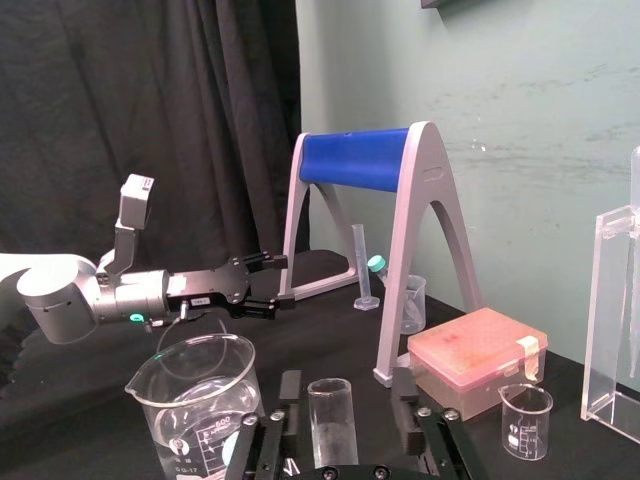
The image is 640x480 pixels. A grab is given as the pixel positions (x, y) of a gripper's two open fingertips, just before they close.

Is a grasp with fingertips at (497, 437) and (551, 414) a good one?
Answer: Yes

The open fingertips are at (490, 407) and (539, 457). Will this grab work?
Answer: Yes

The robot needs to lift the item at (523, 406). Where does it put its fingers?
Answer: [[485, 418], [566, 434]]

